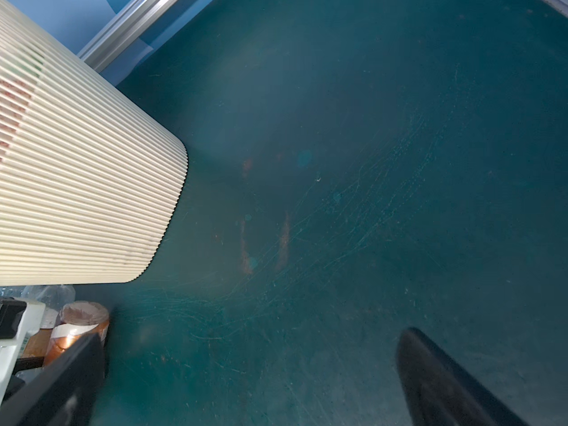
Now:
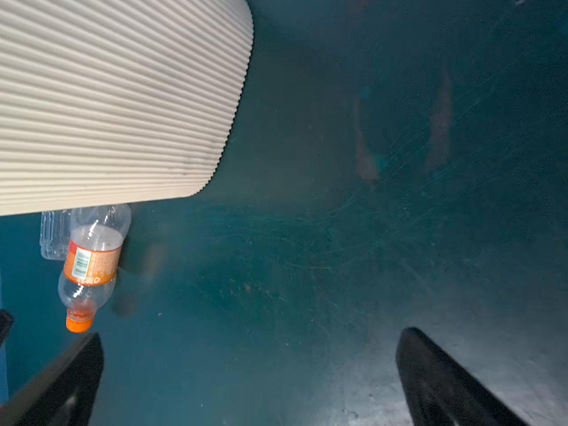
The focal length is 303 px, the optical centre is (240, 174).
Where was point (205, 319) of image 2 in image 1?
[126, 389]
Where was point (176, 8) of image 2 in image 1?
[133, 159]
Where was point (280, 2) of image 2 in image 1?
[205, 153]
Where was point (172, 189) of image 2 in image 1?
[114, 275]
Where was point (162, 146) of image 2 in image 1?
[111, 243]
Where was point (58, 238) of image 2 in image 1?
hidden
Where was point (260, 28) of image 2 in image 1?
[192, 165]
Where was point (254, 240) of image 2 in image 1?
[172, 317]
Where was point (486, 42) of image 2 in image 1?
[304, 198]
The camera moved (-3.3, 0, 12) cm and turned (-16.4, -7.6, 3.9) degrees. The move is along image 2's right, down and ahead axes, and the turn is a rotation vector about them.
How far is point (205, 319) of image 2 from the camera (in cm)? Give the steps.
In image 1: (126, 389)
Lens distortion: small, but non-square pixels can throw off triangulation
Depth ≈ 28.2 cm
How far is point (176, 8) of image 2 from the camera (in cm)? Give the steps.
In image 1: (133, 159)
Lens distortion: small, but non-square pixels can throw off triangulation
Depth ≈ 19.5 cm
